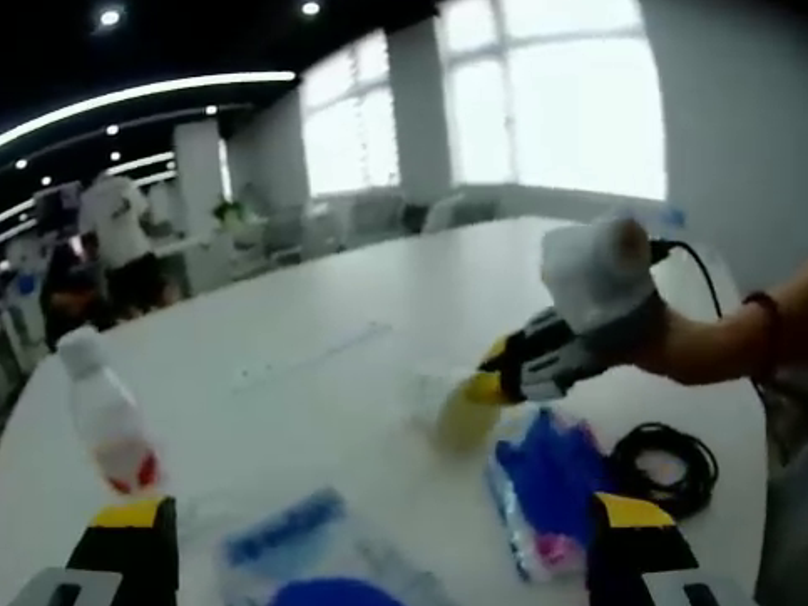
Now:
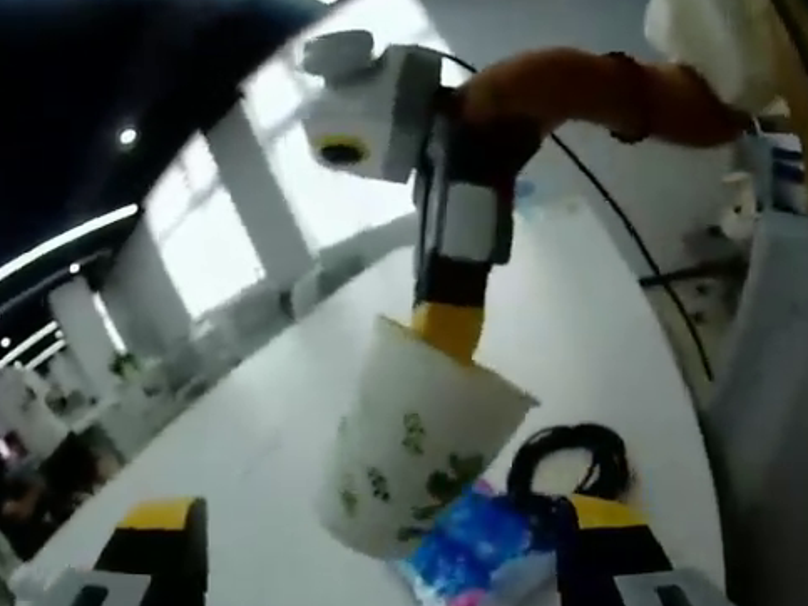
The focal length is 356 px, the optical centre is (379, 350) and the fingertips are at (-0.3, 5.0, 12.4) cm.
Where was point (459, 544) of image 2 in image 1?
[556, 491]
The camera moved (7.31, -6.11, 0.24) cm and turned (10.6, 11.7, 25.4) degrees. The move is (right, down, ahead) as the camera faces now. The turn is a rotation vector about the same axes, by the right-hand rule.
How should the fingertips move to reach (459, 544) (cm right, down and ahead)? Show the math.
In image 1: (556, 491)
Lens distortion: too large to triangulate
Depth ≈ 22.7 cm
Right of the camera ≈ 5.8 cm
Down from the camera ≈ 14.1 cm
Offset = (right, down, depth) - fingertips = (5.8, 14.1, 22.7) - (-0.3, 5.0, 12.4) = (6.1, 9.1, 10.3) cm
Between the fingers? no
